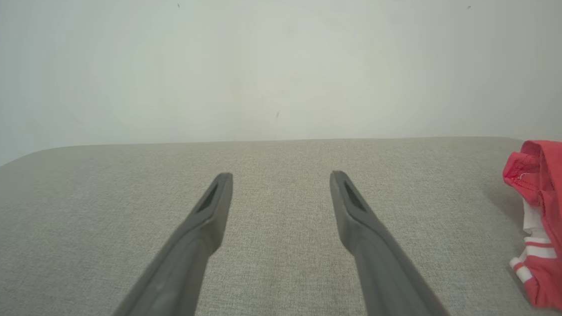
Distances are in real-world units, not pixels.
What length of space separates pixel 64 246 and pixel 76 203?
7.7 centimetres

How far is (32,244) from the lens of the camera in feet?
0.82

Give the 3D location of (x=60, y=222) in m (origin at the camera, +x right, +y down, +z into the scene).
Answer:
(-0.252, 0.074, 0.277)

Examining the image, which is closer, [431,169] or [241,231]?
[241,231]

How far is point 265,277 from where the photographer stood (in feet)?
0.64

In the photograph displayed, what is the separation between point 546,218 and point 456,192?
0.09m

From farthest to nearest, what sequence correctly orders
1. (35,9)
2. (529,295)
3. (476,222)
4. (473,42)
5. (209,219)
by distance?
(35,9) > (473,42) > (476,222) > (529,295) > (209,219)

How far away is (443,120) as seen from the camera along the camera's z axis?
554 millimetres

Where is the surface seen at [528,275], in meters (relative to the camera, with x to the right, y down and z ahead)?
(0.186, 0.088, 0.165)

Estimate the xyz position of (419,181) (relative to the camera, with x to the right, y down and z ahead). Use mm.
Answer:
(170, 28, 293)

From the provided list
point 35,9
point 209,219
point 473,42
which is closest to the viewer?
point 209,219

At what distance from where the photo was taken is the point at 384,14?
49.3 centimetres

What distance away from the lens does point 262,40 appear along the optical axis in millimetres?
549

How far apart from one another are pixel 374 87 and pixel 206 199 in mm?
543

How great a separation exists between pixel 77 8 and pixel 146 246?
2.128 ft

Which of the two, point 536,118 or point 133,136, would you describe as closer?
point 536,118

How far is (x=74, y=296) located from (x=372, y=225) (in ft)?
0.83

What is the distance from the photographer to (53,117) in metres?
0.71

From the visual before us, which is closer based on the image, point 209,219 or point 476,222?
point 209,219

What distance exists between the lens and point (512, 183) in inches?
8.73

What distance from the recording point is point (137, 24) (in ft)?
1.89

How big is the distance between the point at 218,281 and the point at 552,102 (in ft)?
2.46

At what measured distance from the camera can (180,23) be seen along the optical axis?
56.1cm
